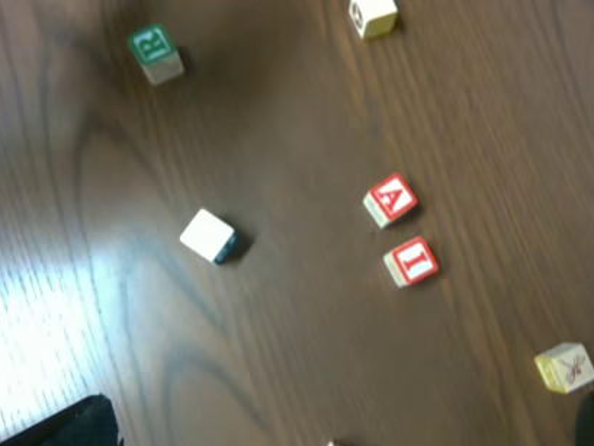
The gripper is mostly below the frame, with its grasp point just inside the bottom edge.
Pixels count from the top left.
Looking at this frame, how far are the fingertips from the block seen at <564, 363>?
Around 13.5 inches, I'd say.
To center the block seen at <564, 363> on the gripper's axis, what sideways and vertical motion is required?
It's 7.1 inches to the right and 6.4 inches down in the gripper's frame.
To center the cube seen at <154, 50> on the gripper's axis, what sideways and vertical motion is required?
Aligning the claw with the cube seen at <154, 50> in the gripper frame takes 5.9 inches to the left and 2.7 inches up.
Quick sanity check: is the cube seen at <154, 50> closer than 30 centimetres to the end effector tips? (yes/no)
no
